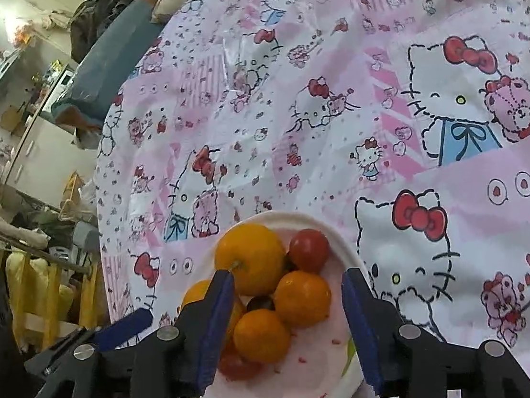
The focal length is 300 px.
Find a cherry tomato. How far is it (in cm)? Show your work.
Pixel: (307, 250)
Edges: (302, 270), (315, 230)
Apparent size = sqrt((315 - 302)^2 + (270 - 230)^2) = 42 px
Real size: about 3.2 cm
Distance = focal length * real size / apparent size = 300 * 3.2 / 42 = 22.9 cm
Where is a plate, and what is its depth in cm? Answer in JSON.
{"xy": [297, 394], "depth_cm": 19.7}
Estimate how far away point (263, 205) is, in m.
0.284
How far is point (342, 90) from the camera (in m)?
0.282
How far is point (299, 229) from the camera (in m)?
0.244
